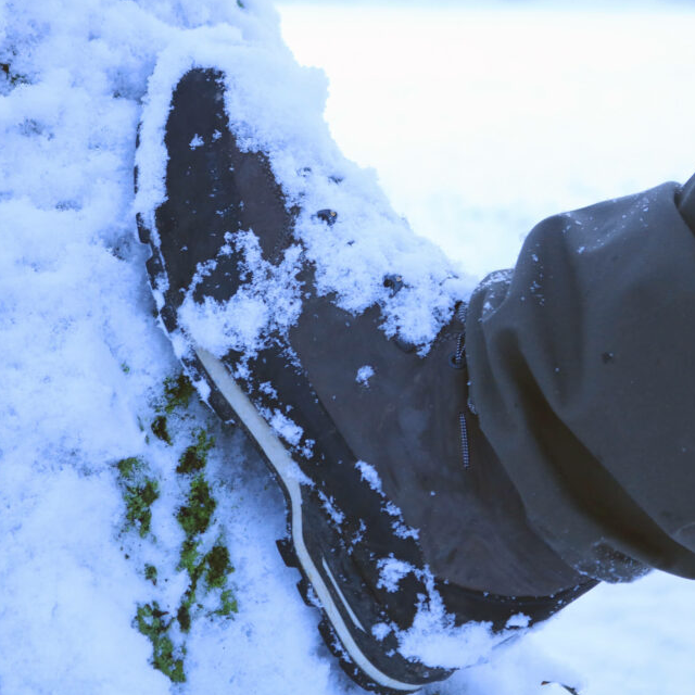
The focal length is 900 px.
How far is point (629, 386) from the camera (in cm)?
32.4
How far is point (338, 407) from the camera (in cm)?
39.5
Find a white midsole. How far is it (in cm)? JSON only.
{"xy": [293, 492], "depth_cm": 41.2}
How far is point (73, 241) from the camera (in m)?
0.445
